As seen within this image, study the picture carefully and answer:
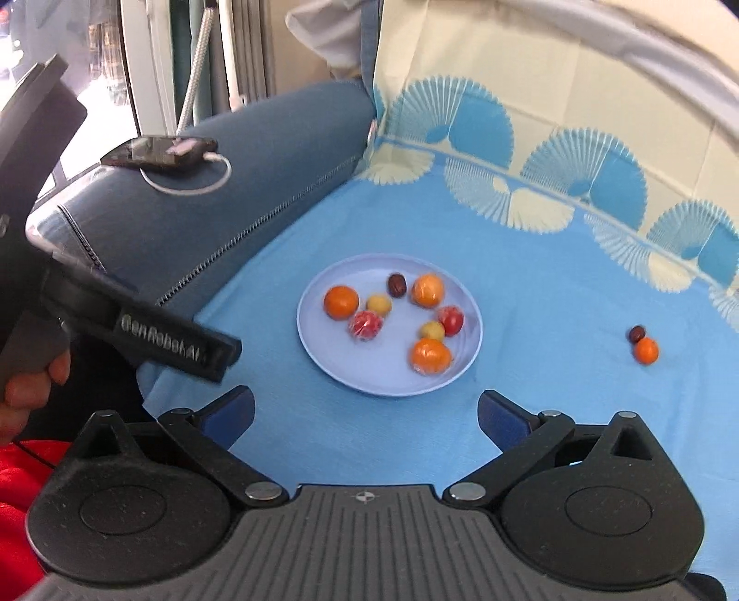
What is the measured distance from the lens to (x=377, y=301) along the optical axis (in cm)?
38.4

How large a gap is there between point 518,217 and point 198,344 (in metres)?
0.577

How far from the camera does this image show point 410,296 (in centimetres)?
41.6

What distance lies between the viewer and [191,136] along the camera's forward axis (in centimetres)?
39.2

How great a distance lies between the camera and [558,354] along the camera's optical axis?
0.367m

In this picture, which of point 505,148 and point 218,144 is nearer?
point 218,144

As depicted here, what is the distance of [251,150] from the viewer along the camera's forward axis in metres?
0.415

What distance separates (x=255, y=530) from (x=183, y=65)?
1077mm

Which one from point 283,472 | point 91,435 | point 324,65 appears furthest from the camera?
point 324,65

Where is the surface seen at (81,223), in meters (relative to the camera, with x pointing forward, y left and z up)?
(0.259, 0.298, 0.090)

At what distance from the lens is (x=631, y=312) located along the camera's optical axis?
413 millimetres

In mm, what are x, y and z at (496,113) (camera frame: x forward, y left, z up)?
(560, -249, 379)

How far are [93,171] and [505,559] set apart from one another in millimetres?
2648

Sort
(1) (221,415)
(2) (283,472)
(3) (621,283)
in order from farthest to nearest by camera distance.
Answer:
(3) (621,283) → (2) (283,472) → (1) (221,415)

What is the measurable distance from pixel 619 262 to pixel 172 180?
0.688 m

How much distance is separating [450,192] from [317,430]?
0.496 meters

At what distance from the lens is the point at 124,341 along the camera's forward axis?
11.2cm

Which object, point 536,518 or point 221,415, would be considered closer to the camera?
point 536,518

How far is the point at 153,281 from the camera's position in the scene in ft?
1.033

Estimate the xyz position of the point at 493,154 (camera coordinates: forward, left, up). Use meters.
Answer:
(0.611, -0.249, 0.309)

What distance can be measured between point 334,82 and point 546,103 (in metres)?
0.448

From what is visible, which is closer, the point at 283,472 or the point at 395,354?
the point at 283,472

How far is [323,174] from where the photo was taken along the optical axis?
0.560 meters
